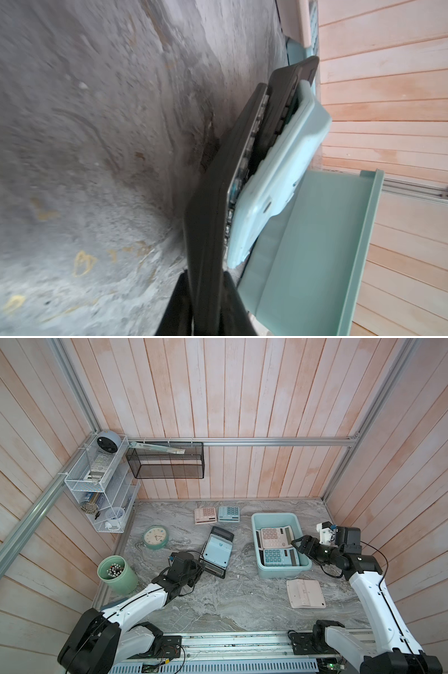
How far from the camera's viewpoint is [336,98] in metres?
0.56

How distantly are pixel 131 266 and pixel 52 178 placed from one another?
0.09m

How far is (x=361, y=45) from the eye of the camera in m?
0.44

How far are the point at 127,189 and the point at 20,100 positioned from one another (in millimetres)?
71

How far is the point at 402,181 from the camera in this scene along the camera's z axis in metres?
0.71

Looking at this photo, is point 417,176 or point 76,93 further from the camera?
point 417,176

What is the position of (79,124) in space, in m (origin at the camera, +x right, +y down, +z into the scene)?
(-0.080, -0.023, 0.096)

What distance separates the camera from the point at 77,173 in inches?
3.92

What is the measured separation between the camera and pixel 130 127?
0.395 ft

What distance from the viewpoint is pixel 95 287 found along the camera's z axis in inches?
4.65

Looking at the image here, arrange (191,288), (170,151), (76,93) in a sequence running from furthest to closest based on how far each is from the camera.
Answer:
1. (170,151)
2. (76,93)
3. (191,288)

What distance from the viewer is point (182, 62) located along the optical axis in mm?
146

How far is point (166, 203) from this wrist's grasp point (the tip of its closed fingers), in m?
0.08

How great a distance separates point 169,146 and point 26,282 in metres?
0.11

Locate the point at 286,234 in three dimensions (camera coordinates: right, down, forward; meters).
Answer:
(0.096, 0.099, 0.310)

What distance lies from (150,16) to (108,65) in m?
0.04

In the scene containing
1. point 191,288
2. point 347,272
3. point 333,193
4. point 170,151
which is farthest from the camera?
point 333,193

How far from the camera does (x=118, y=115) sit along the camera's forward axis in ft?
0.37

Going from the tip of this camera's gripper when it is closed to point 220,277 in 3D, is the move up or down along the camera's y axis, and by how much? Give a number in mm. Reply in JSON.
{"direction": "up", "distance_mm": 17}

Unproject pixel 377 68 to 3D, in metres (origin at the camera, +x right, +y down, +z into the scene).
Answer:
(0.339, -0.207, 0.465)

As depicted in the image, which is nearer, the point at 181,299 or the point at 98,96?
the point at 181,299

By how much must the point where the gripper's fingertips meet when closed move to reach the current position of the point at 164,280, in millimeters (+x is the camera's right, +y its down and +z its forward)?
(-47, 48, 79)

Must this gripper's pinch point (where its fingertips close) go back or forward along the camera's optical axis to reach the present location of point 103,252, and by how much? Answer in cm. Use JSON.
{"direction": "forward", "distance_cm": 2.6}

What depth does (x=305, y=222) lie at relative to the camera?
30.6cm

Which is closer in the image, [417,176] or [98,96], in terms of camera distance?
[98,96]

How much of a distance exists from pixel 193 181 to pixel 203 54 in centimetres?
10.6

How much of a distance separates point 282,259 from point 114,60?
0.31m
